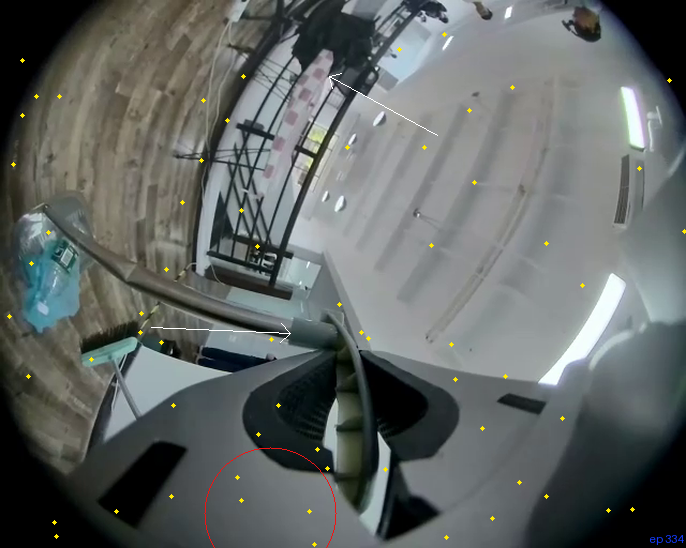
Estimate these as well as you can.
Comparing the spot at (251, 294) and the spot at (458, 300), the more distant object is the spot at (251, 294).
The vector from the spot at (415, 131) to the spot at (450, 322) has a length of 4.53 meters.
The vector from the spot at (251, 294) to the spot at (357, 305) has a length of 3.41 meters.
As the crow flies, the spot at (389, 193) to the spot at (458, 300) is 2.83 meters.
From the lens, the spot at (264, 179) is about 0.86 meters away.
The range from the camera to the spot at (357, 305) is 2.49 meters.
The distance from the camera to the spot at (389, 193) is 3.55 meters.
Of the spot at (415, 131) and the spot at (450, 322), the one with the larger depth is the spot at (415, 131).
